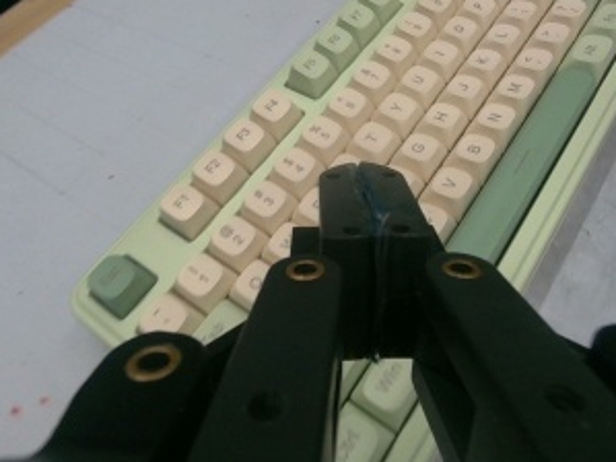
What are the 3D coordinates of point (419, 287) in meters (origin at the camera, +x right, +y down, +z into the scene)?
(0.020, 0.010, 0.081)

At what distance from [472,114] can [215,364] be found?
6.31 inches

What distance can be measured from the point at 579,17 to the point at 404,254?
7.28 inches

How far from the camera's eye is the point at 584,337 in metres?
0.15

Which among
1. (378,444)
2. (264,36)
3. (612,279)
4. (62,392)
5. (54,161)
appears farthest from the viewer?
(264,36)

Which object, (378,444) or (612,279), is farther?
(612,279)

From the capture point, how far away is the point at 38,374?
196mm

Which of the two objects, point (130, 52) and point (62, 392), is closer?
point (62, 392)

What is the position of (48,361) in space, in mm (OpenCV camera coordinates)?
(-111, 56, 198)

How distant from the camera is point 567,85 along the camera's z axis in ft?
0.59

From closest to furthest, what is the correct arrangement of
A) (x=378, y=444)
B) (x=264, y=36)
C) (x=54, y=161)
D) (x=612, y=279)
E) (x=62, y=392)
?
1. (x=378, y=444)
2. (x=612, y=279)
3. (x=62, y=392)
4. (x=54, y=161)
5. (x=264, y=36)

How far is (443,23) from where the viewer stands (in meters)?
0.21

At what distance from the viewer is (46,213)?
0.803 feet

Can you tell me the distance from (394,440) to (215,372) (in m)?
0.09

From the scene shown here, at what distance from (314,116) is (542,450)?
0.564ft

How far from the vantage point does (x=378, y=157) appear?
180 mm

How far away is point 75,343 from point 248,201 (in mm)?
103

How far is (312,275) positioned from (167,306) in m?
0.10

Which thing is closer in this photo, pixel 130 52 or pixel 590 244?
pixel 590 244

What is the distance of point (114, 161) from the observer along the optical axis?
25.4 centimetres

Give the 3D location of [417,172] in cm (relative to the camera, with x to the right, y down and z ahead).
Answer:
(4.3, -2.3, 17.3)

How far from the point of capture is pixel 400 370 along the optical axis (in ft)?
0.45

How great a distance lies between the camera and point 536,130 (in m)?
0.17
